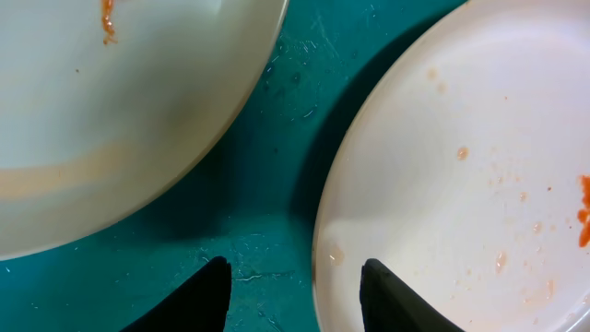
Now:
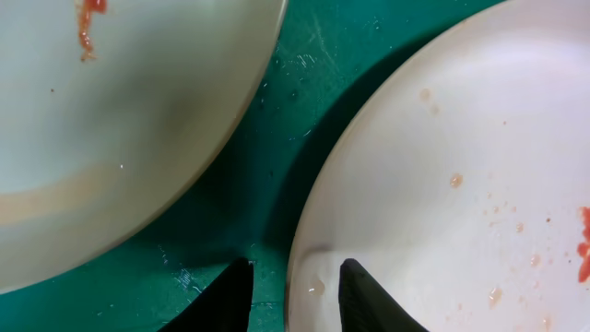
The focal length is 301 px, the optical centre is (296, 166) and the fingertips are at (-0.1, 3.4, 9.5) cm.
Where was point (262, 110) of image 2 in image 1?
[266, 91]
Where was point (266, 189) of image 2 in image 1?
[272, 165]
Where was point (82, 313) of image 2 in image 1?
[100, 280]
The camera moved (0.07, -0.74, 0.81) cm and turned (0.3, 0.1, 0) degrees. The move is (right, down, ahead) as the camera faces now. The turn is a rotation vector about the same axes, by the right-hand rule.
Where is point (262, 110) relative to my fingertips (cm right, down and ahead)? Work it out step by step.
Same point in image 1: (266, 91)
Lens distortion: small
Without the rotation = (266, 91) rotated by (-0.3, -0.1, 0) degrees = (266, 93)
Parallax in y = 93 − 110 = -17 px
Pixels from centre = 93 − 166 = -73 px
Depth = (focal length × move down − pixels from centre × move ahead) ÷ parallax = (301 × (-0.74) − (-73) × 0.81) ÷ (-17) = (-222.74 − (-59.13)) ÷ (-17) = -163.61 ÷ (-17) = 9.6 cm
Right of the camera = (x − centre x) × depth ÷ focal length = (262 − 296) × 9.6 ÷ 301 = -1.1 cm
Down from the camera = (y − centre y) × depth ÷ focal length = (110 − 166) × 9.6 ÷ 301 = -1.8 cm
Offset = (right, down, depth) − fingertips = (-1.1, -1.8, 9.6) − (-0.1, 3.4, 9.5) = (-1.0, -5.2, 0.1) cm
Between the fingers? no
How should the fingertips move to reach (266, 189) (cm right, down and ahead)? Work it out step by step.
Same point in image 1: (272, 165)
Lens distortion: small
Without the rotation = (272, 165) rotated by (-0.3, -0.1, 0) degrees = (271, 167)
Parallax in y = 167 − 189 = -22 px
Pixels from centre = 167 − 166 = 1 px
Depth = (focal length × move down − pixels from centre × move ahead) ÷ parallax = (301 × (-0.74) − 1 × 0.81) ÷ (-22) = (-222.74 − 0.81) ÷ (-22) = -223.55 ÷ (-22) = 10.2 cm
Right of the camera = (x − centre x) × depth ÷ focal length = (266 − 296) × 10.2 ÷ 301 = -1.0 cm
Down from the camera = (y − centre y) × depth ÷ focal length = (189 − 166) × 10.2 ÷ 301 = 0.8 cm
Offset = (right, down, depth) − fingertips = (-1.0, 0.8, 10.2) − (-0.1, 3.4, 9.5) = (-0.9, -2.6, 0.7) cm
Between the fingers? no
